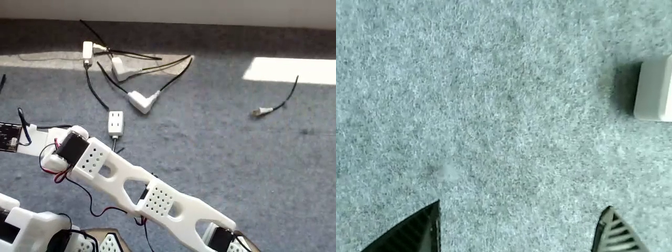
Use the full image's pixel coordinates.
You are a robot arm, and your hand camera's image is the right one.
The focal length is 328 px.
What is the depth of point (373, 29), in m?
0.150
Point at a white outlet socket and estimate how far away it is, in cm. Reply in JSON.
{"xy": [665, 89], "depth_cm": 14.5}
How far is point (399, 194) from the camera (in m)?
0.164
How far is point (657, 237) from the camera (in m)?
0.178
